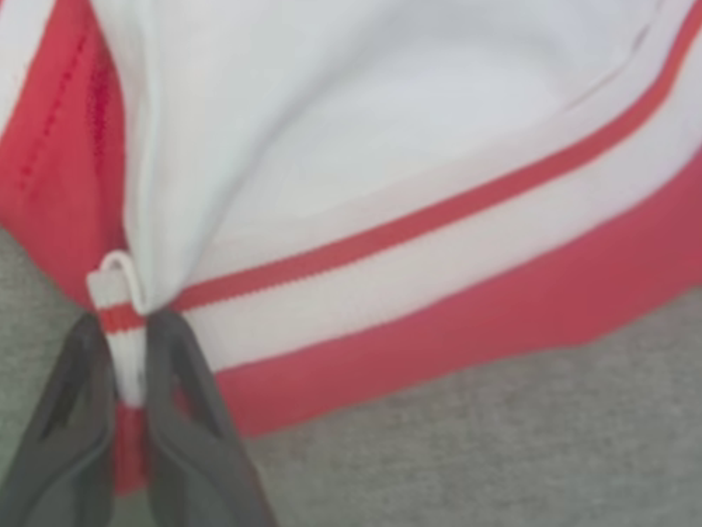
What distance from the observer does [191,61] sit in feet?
0.321

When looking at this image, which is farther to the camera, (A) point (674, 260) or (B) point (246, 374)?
(A) point (674, 260)

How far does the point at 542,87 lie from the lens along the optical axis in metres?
0.125

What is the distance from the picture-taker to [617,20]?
0.133 meters

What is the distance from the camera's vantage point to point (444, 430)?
11.7 centimetres

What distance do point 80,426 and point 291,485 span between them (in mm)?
40

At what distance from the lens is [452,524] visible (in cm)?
11.5

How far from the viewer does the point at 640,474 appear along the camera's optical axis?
0.130 m

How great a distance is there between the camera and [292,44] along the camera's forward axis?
0.103 metres

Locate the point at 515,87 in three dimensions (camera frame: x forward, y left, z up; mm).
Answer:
(123, -26, 29)

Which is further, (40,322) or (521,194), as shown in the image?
(521,194)

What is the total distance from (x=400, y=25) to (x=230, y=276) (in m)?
0.047

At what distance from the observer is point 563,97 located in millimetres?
127

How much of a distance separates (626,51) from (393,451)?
0.258 ft

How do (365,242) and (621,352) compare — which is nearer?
(365,242)

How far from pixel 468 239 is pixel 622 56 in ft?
0.144

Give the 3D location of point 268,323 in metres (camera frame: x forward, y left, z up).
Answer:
(0.103, 0.012, -0.009)
